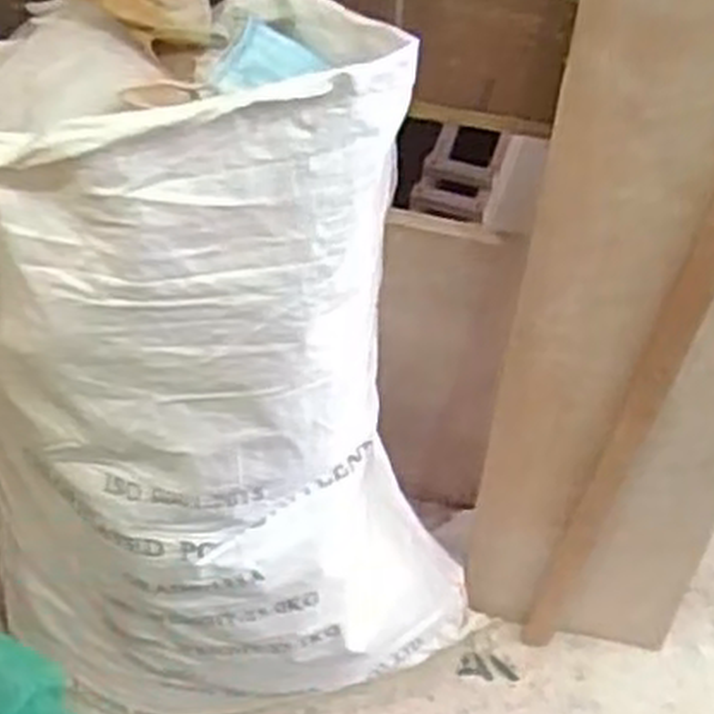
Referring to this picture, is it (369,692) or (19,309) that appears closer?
(19,309)

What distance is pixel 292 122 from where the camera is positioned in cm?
68.0

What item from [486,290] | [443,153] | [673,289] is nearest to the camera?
[673,289]

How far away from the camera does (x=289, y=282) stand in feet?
2.449

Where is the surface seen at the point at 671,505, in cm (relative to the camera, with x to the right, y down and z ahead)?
(31.1, 14.6, 108.1)

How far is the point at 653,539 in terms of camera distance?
3.679ft

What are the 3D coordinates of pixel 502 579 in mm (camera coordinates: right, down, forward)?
(162, 247, 1223)

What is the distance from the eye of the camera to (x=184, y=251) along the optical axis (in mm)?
719

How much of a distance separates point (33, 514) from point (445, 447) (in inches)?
17.41

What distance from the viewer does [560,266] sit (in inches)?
37.19

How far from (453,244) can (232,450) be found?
0.300m

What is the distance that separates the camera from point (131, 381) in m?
0.801

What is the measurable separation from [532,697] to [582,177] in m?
0.631

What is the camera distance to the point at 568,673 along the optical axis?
4.098ft

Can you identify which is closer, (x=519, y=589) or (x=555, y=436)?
(x=555, y=436)

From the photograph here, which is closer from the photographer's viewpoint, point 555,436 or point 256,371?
point 256,371

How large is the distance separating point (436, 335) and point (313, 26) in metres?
0.392

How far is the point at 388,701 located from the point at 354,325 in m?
0.595

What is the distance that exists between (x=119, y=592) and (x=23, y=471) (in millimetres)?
158

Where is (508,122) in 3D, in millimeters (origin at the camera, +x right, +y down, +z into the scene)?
(128, -198, 936)

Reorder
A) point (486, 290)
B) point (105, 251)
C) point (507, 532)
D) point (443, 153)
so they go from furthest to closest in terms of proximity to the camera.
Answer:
point (443, 153)
point (507, 532)
point (486, 290)
point (105, 251)

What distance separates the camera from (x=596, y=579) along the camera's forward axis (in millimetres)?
1184

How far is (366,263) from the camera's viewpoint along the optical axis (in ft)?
2.554
